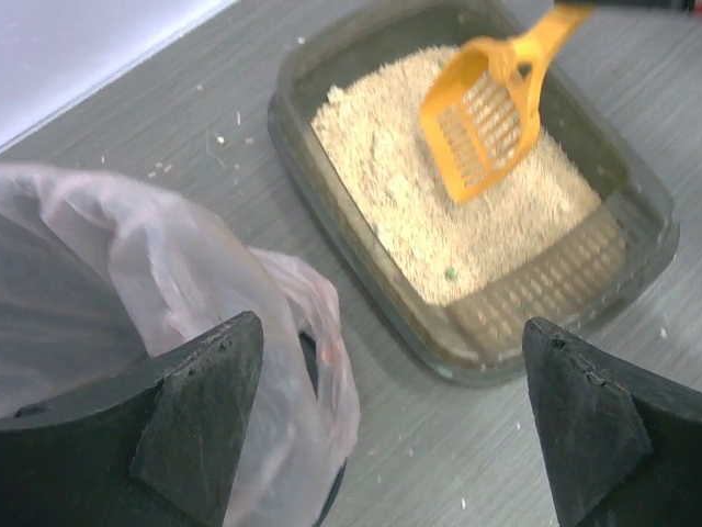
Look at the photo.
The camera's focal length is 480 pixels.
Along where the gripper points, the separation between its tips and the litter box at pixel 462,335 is 106 millimeters.
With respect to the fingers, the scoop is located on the right.
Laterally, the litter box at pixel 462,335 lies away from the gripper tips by 50 millimeters right.
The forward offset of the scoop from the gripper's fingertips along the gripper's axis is 246 millimeters.
